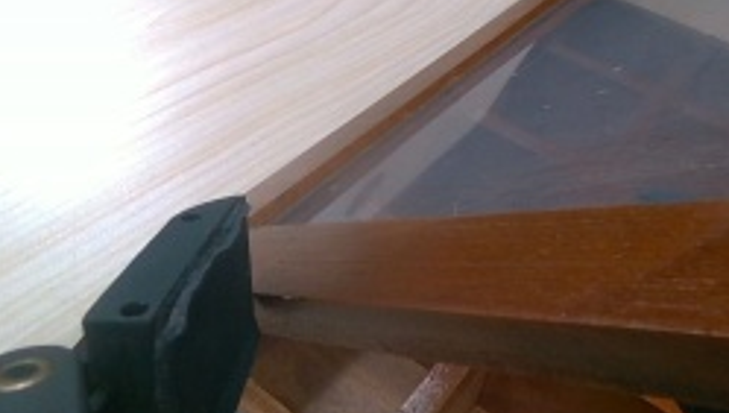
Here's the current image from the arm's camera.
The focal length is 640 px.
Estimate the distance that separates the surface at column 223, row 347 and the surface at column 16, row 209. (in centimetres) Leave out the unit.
19.7
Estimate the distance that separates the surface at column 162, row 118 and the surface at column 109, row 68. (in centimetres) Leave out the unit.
4.9
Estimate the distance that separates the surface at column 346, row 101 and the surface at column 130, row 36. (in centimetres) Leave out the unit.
12.2
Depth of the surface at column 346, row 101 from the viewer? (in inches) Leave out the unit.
12.2
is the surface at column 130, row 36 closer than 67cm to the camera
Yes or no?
yes
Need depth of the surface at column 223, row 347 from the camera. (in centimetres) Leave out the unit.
8.6
